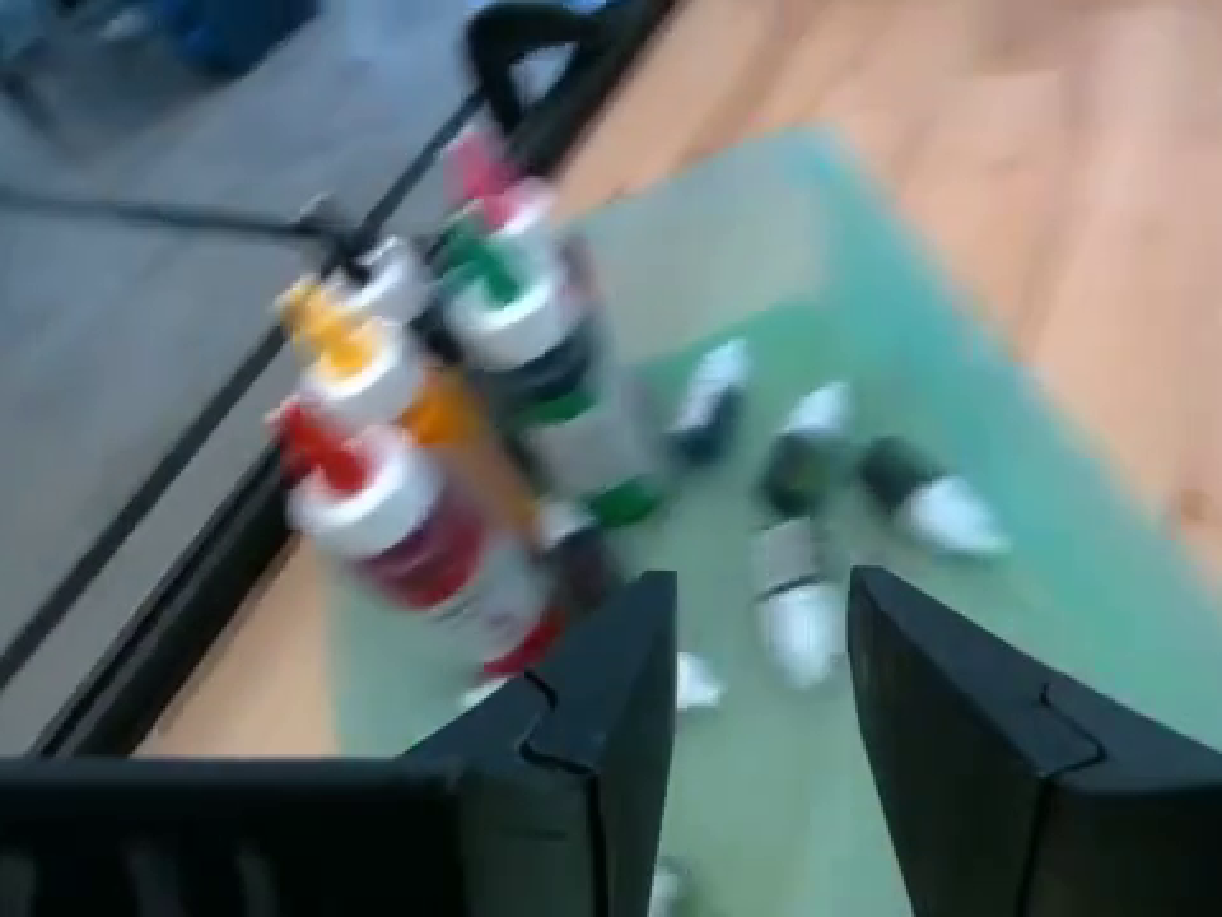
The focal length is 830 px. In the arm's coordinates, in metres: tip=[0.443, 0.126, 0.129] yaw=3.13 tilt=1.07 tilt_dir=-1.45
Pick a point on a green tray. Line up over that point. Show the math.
Green tray: at (765, 253)
Going straight down, the gripper lands at: (858, 866)
Offset right in the picture ≈ -0.005 m
Offset up in the picture ≈ 0.201 m
Picture right, in the arm's axes = (cos(yaw), sin(yaw)) = (cos(3.13), sin(3.13)) = (-1.000, 0.012)
Picture up, in the arm's axes = (-sin(yaw), cos(yaw)) = (-0.012, -1.000)
Move = offset right · picture right + offset up · picture up = -0.005 · (-1.000, 0.012) + 0.201 · (-0.012, -1.000) = (0.003, -0.201) m
Target = tip + move = (0.443, 0.126) + (0.003, -0.201) = (0.446, -0.075) m
Length of the move = √(0.003² + (-0.201)²) = 0.201 m
Lined up before the move (within 0.02 m)? 0.201 ≥ 0.02, so no
